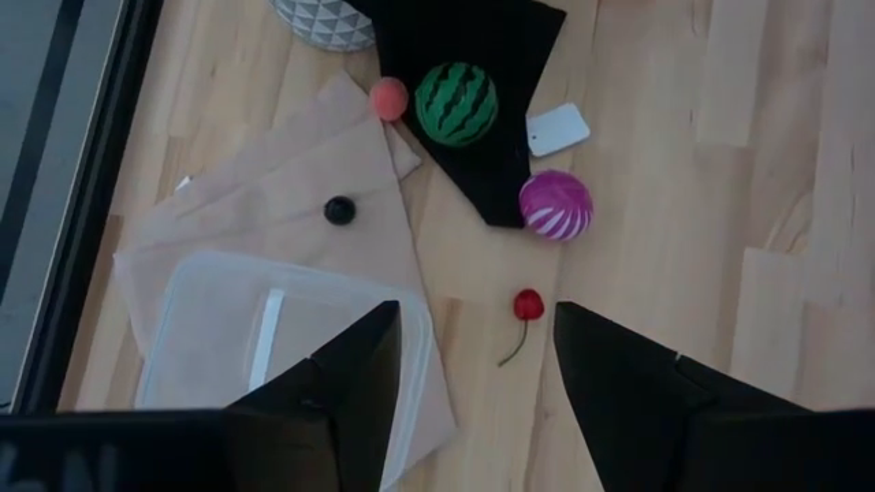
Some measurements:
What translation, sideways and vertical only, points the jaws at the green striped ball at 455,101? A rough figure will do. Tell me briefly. The offset is 0 centimetres left and 5 centimetres up.
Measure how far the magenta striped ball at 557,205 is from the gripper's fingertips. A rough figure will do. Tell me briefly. About 22 centimetres.
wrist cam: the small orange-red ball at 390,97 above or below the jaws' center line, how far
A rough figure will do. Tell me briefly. Roughly 5 centimetres up.
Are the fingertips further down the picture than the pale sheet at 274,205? Yes.
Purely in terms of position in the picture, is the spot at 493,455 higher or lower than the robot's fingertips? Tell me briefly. The spot at 493,455 is lower in the picture.
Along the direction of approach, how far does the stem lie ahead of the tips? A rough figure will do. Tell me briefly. The stem is 20 centimetres ahead.
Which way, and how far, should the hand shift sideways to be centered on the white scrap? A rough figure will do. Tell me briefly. Roughly 9 centimetres right.
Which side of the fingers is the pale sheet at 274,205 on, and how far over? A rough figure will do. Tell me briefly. 15 centimetres left or so.
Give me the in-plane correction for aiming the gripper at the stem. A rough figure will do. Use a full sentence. Move 5 centimetres right and 13 centimetres down to align with the stem.
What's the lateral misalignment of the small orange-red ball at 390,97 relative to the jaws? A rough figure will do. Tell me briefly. It's 5 centimetres left.
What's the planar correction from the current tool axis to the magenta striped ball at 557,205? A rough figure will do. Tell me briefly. The gripper should go 7 centimetres right and 2 centimetres down.
